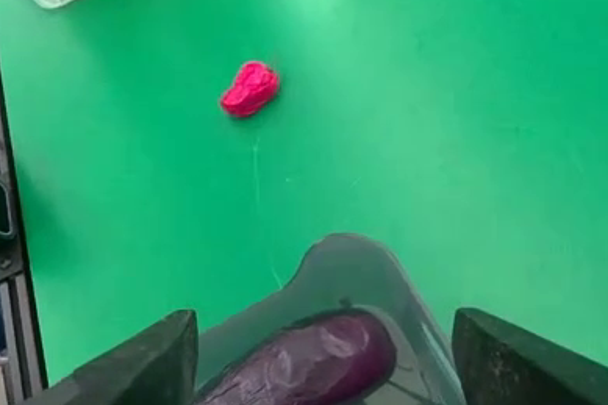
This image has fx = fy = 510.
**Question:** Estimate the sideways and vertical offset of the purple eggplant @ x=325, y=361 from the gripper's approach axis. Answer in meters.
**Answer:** 0.006 m right and 0.081 m down.

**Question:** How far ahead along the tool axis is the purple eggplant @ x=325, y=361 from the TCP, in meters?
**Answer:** 0.111 m forward.

